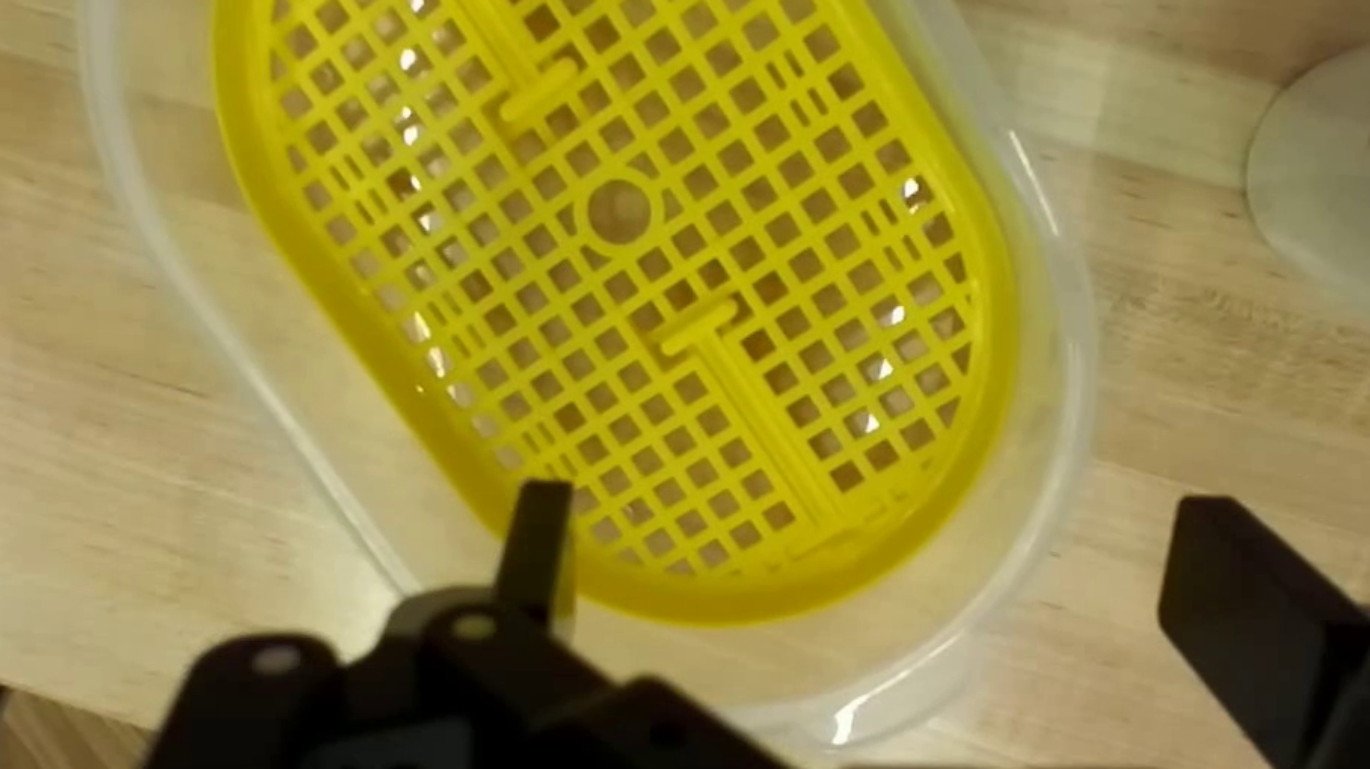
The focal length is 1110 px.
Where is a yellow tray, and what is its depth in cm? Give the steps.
Location: (617, 199)
Endpoints: (361, 355), (882, 30)
Size in pixels = √((882 - 361)² + (355 - 30)²) = 614 px
True size ≈ 16.3 cm
Distance from the camera = focal length × true size / size in pixels = 1110 × 16.3 / 614 = 29.5 cm
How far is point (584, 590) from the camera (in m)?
0.32
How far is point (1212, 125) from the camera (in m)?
0.28
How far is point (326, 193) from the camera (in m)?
0.30
